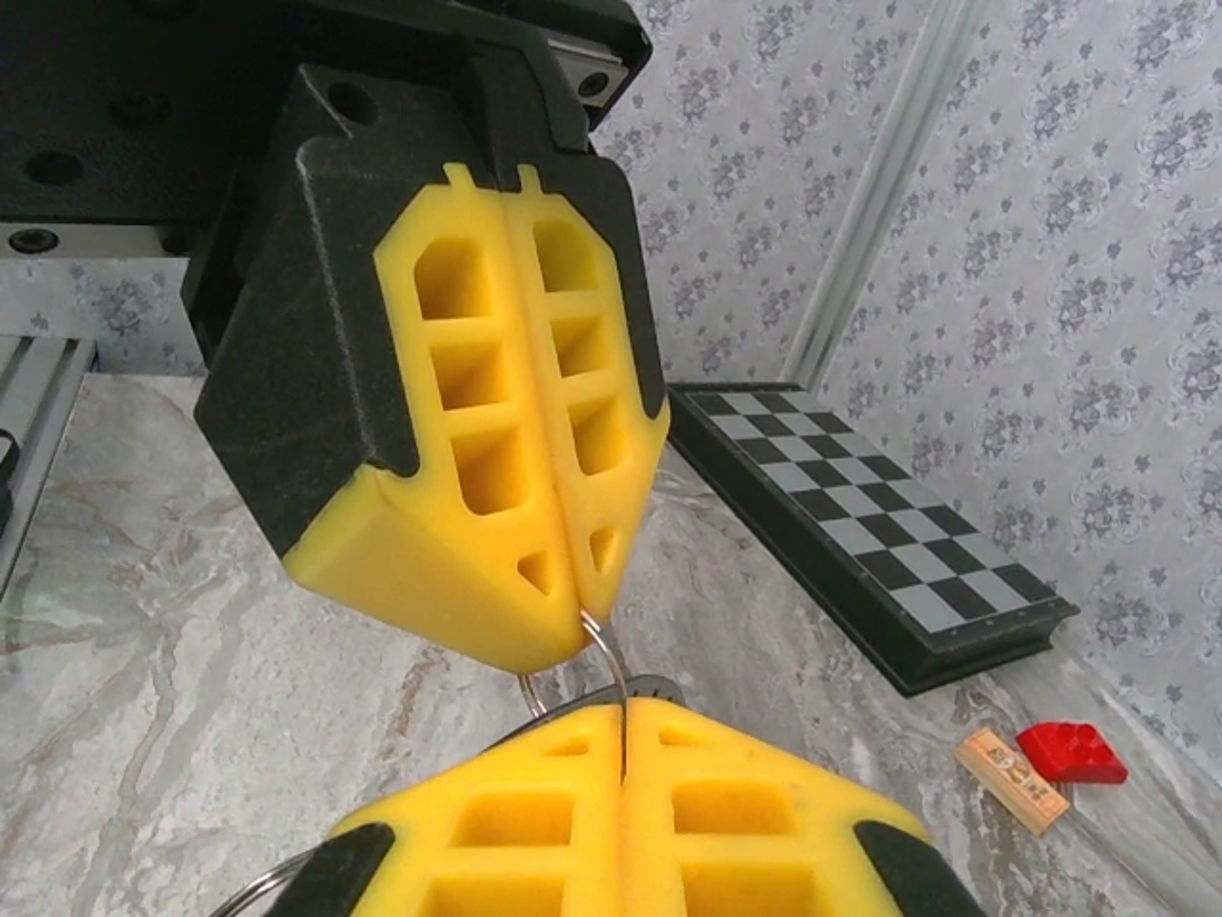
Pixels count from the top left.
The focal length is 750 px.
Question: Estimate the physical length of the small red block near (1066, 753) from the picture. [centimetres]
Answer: I'd put the small red block near (1066, 753) at 5.6cm.

